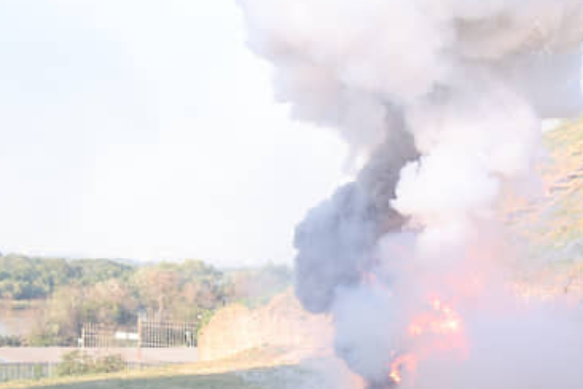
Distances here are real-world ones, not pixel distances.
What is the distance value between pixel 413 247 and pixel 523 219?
496cm

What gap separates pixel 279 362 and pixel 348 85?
23974mm

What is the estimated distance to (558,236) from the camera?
128ft

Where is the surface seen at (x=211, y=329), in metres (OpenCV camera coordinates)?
(-3.93, 6.60, 53.45)

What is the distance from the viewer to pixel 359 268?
63.7ft

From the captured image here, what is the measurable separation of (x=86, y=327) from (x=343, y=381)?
54.8 metres

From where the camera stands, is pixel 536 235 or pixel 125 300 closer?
pixel 536 235

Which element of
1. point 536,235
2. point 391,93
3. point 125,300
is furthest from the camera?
point 125,300

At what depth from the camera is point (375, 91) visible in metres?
18.6

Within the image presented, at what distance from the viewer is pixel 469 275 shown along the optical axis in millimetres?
19105

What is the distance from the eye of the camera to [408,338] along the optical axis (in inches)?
746

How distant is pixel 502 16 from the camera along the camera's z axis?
700 inches

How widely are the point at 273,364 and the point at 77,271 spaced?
16405mm

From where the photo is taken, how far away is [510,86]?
1874cm

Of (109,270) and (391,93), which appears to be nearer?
(391,93)

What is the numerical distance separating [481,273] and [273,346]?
89.3 ft

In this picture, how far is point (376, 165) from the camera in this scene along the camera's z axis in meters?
19.2

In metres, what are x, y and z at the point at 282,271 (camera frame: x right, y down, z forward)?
(-0.25, 2.26, 31.85)

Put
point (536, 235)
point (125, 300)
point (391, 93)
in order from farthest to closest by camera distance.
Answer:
point (125, 300), point (536, 235), point (391, 93)

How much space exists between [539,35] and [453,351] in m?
5.64

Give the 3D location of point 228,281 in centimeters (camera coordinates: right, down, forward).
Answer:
(-377, 524, 6584)

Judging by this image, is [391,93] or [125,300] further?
[125,300]

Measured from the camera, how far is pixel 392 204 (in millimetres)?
18891
